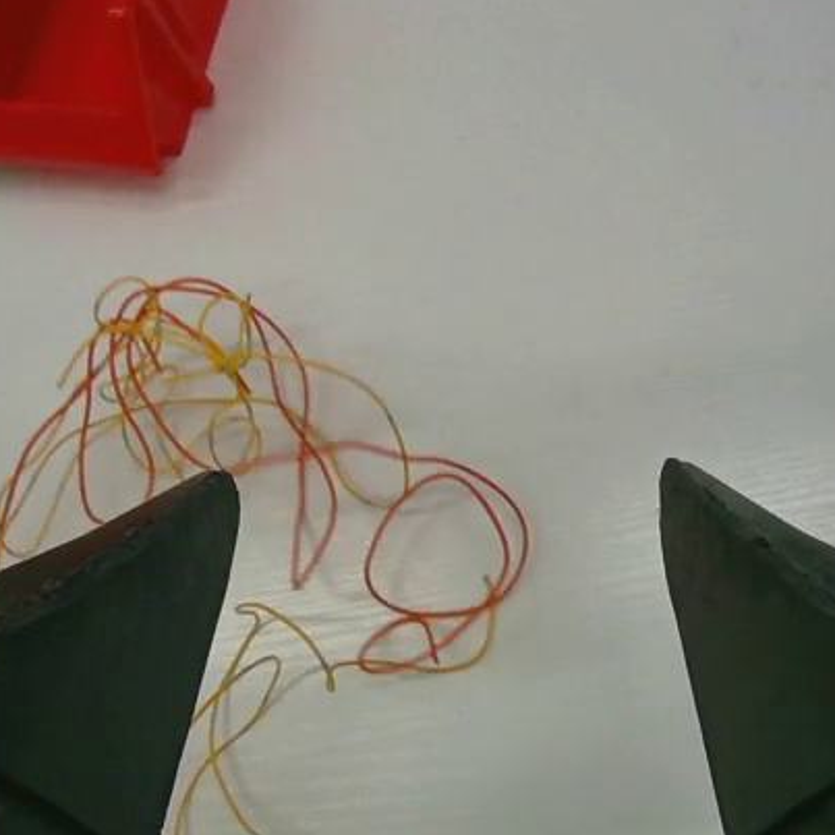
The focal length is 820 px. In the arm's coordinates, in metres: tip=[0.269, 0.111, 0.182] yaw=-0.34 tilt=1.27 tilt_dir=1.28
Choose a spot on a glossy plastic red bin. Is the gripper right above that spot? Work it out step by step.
Glossy plastic red bin: at (44, 11)
Going straight down, the gripper lands at: (535, 603)
Offset right in the image ≈ -0.241 m
Offset up in the image ≈ 0.302 m
Image right, in the arm's axes = (cos(yaw), sin(yaw)) = (cos(-0.34), sin(-0.34)) = (0.943, -0.333)
Image up, in the arm's axes = (-sin(yaw), cos(yaw)) = (0.333, 0.943)
Move = offset right * image right + offset up * image up = -0.241 * (0.943, -0.333) + 0.302 * (0.333, 0.943) = (-0.127, 0.365) m
New position = tip + move = (0.269, 0.111) + (-0.127, 0.365) = (0.142, 0.476) m
Length of the move = sqrt((-0.127)^2 + 0.365^2) = 0.386 m
Lined up (within 0.02 m)? 0.386 >= 0.02, so no
